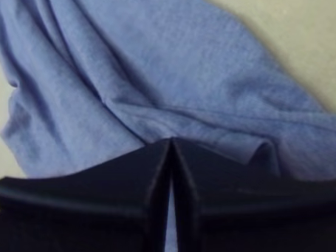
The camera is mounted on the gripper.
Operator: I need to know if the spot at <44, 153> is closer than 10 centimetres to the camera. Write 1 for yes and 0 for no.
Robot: 0
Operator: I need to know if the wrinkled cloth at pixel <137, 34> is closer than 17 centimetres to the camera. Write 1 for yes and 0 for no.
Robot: 1
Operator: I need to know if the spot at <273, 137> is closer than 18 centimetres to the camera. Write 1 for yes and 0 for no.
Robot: 1
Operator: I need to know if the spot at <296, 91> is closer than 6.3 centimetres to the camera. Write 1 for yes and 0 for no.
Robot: 0
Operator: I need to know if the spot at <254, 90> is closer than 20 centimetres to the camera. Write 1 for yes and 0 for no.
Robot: 1
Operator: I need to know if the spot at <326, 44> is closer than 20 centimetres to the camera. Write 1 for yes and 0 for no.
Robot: 1
